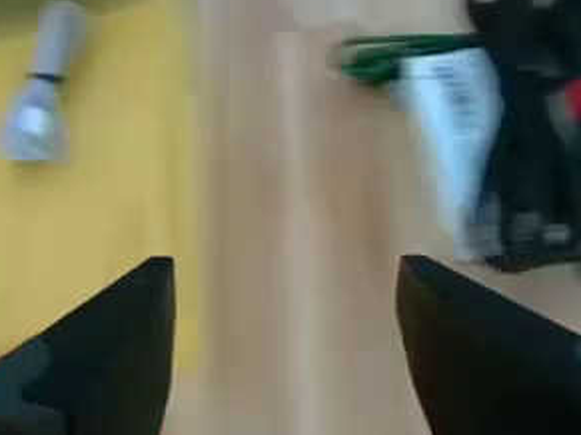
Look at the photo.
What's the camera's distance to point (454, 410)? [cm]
roughly 9.0 centimetres
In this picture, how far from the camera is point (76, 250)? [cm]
roughly 30.7 centimetres
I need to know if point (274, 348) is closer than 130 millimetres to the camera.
no
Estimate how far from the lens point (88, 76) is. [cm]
roughly 37.0 centimetres
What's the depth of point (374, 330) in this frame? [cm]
roughly 26.4 centimetres
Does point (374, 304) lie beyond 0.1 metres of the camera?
yes
